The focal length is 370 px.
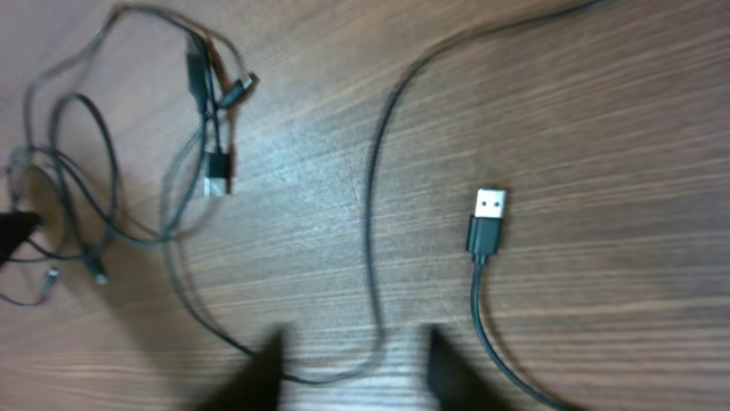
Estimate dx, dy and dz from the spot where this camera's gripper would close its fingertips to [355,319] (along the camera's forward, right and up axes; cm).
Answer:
(11.7, -0.3, -3.1)

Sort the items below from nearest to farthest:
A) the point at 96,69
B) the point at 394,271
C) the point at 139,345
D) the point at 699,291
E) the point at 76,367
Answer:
1. the point at 699,291
2. the point at 394,271
3. the point at 96,69
4. the point at 139,345
5. the point at 76,367

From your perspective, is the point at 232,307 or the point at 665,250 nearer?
the point at 665,250

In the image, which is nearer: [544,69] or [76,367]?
[544,69]

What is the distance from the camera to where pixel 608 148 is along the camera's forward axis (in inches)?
5.65

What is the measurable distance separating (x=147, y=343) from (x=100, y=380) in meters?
0.109

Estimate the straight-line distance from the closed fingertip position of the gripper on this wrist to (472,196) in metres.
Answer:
0.100

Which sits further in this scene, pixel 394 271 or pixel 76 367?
pixel 76 367

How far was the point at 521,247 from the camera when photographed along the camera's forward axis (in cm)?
16.4

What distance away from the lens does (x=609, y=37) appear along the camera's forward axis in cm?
13.8

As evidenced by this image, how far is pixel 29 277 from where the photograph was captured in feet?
1.355

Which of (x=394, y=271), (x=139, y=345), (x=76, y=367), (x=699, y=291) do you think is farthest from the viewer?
(x=76, y=367)

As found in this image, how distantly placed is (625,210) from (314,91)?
15.6cm

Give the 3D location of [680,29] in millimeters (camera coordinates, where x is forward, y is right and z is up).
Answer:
(129, 112, 62)

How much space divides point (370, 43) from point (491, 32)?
0.058 metres

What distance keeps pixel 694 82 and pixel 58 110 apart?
441 mm

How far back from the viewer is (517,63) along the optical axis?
154 millimetres

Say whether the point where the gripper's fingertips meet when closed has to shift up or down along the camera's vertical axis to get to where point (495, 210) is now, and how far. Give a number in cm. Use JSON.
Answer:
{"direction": "up", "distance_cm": 3.2}

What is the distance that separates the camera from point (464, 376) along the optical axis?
0.236ft

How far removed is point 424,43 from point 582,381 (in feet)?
0.547

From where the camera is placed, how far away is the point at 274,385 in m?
0.084

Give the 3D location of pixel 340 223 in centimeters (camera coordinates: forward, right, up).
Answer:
(20.7, -1.2, -1.0)

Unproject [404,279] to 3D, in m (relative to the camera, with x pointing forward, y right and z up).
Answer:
(0.194, 0.023, -0.039)

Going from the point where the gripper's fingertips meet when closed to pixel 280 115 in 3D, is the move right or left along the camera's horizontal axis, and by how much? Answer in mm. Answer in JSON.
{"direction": "left", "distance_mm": 47}

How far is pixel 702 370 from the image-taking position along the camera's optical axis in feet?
0.461

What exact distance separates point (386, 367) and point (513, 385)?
0.067 m

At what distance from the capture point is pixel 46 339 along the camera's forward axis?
416 mm
